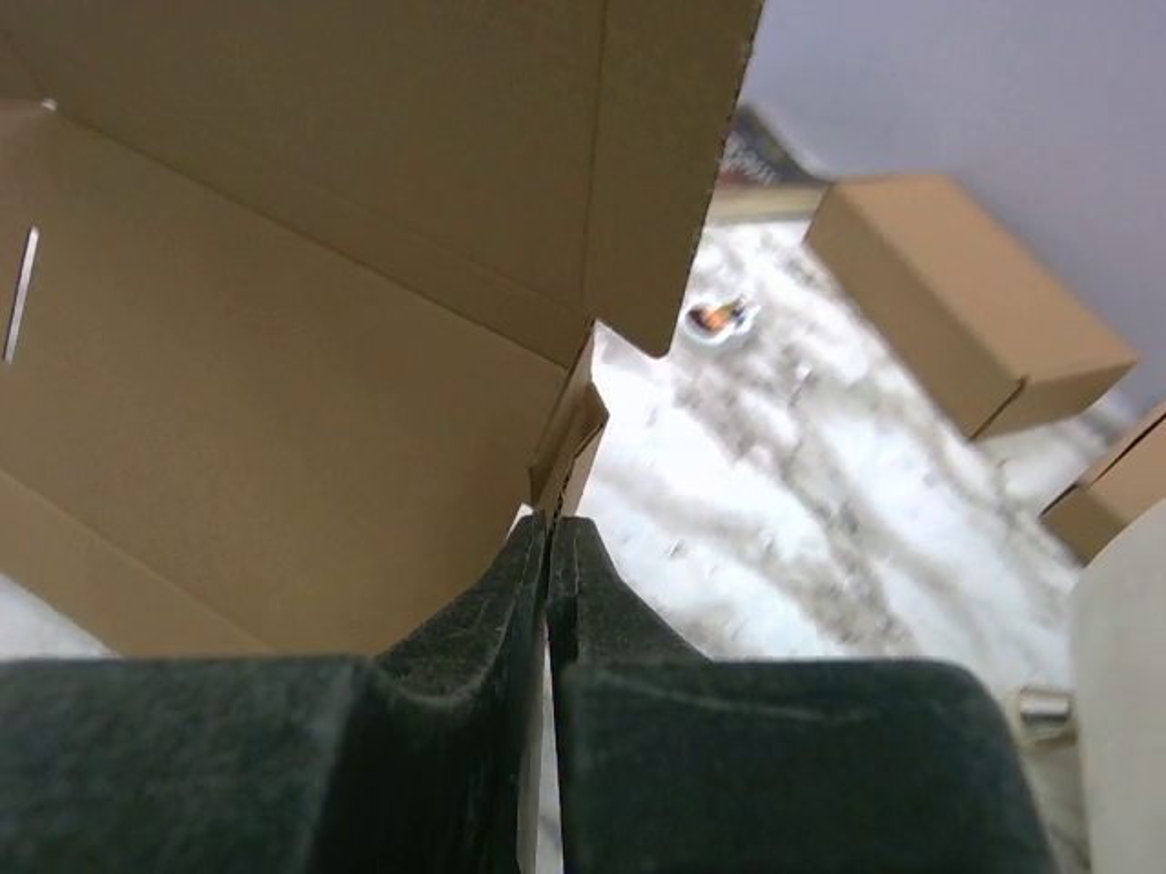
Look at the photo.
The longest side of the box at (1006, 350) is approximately 19.6 cm.
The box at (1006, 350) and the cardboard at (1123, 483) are 8.6 cm apart.
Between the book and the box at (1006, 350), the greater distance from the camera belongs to the book.
